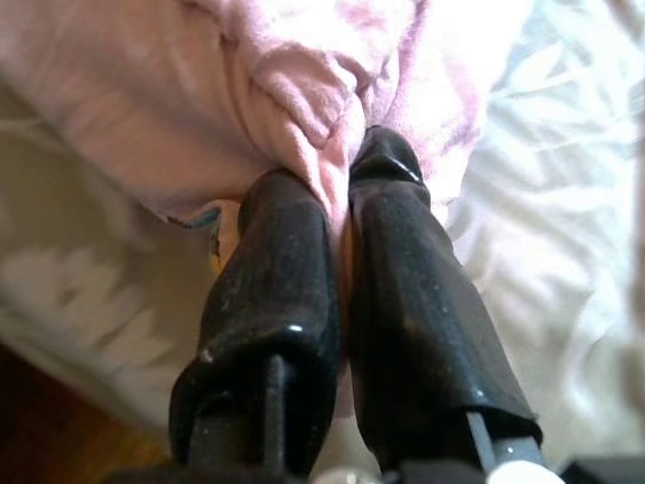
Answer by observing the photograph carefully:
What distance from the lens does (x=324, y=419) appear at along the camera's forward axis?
0.08m

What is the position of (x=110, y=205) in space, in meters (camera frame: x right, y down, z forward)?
(-0.075, -0.013, 0.160)

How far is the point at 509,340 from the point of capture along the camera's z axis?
0.505ft

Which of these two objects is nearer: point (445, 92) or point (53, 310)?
point (445, 92)

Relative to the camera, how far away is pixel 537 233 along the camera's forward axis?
0.17 meters

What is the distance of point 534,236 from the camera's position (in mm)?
166

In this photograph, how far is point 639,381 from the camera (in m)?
0.15

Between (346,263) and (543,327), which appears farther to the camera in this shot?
(543,327)

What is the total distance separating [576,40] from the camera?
0.20m

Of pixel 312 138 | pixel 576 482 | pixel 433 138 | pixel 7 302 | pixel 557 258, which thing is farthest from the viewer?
pixel 7 302

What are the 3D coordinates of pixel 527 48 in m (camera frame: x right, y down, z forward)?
(0.088, -0.083, 0.196)

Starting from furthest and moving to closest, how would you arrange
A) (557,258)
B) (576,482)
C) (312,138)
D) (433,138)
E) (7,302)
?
(7,302) > (557,258) > (433,138) > (312,138) > (576,482)

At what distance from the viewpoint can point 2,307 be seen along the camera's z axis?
0.20 meters

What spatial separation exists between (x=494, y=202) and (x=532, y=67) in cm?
7.0

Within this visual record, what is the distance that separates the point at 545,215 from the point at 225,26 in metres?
0.14

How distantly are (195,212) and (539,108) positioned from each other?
0.467 feet

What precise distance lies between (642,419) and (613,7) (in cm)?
18.1

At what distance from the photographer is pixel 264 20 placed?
7.8 centimetres

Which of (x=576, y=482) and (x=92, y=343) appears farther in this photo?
(x=92, y=343)

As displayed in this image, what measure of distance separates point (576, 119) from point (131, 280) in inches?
7.31

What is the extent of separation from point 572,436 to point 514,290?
1.94 inches

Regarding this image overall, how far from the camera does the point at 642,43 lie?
20.5cm

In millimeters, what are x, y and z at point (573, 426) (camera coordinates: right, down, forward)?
(81, 60, 147)
